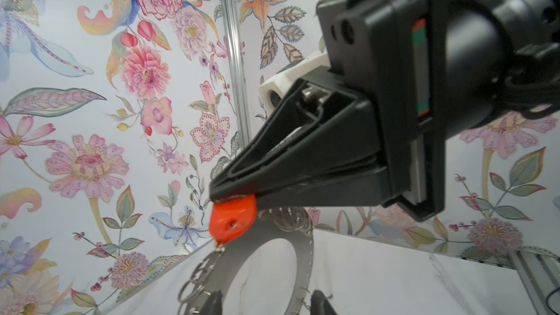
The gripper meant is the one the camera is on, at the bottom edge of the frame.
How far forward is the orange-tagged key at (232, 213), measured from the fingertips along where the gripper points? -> 2.1 cm
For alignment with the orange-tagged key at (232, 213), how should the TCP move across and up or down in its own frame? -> 1.4 cm to the left, then 2.9 cm up
